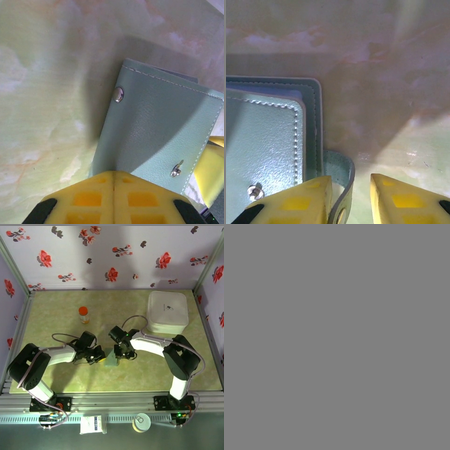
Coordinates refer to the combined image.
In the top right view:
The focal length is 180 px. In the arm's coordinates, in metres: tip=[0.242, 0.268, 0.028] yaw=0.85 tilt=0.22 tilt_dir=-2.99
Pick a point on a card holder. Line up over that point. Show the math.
Card holder: pixel (253, 140)
Going straight down, the gripper lands at: (351, 183)
Error right in the image ≈ -0.050 m
Error up in the image ≈ 0.023 m
Image right, in the arm's axes = (cos(yaw), sin(yaw)) = (cos(0.85), sin(0.85)) = (0.660, 0.751)
Image up, in the arm's axes = (-sin(yaw), cos(yaw)) = (-0.751, 0.660)
Move = error right · image right + error up · image up = -0.050 · (0.660, 0.751) + 0.023 · (-0.751, 0.660) = (-0.050, -0.022) m
Target = tip + move = (0.242, 0.268) + (-0.050, -0.022) = (0.192, 0.246) m
Distance to move = √((-0.050)² + (-0.022)²) = 0.055 m
Lined up already (within 0.02 m)? 0.055 ≥ 0.02, so no
